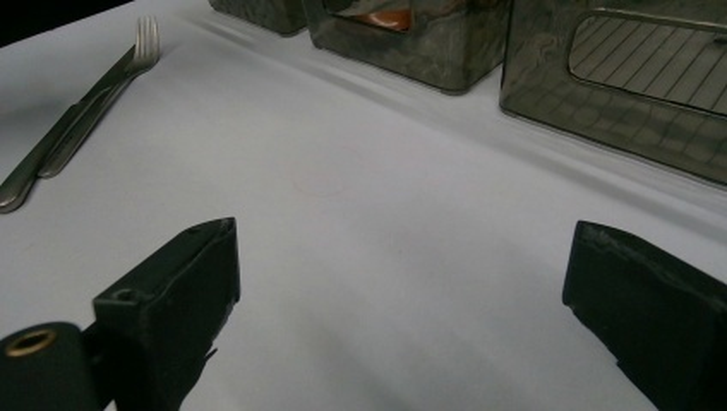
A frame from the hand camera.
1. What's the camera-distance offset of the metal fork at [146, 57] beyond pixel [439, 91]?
10.0 centimetres.
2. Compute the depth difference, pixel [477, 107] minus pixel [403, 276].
6.7 centimetres.
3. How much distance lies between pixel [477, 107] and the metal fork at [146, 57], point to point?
29.8 centimetres.
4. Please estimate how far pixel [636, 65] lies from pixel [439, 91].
11.8 centimetres.
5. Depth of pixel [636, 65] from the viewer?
22.2 centimetres.
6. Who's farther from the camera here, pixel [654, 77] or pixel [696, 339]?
Pixel [654, 77].
